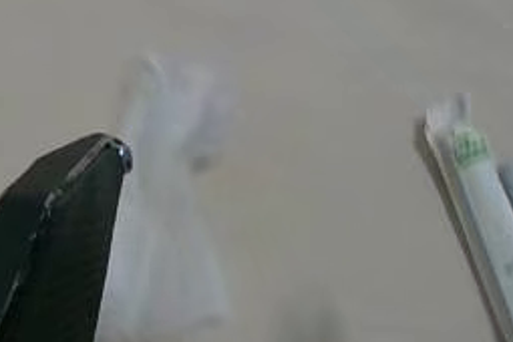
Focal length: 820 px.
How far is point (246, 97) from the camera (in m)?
0.325
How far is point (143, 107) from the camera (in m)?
0.317
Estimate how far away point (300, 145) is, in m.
0.316
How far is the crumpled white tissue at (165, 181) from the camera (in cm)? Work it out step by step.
Real size ≈ 10.6 cm
Edges: (164, 333), (167, 57)
Size in pixels = √((167 - 164)² + (333 - 57)²) = 276 px
Distance = focal length × real size / size in pixels = 820 × 10.6 / 276 = 31.5 cm
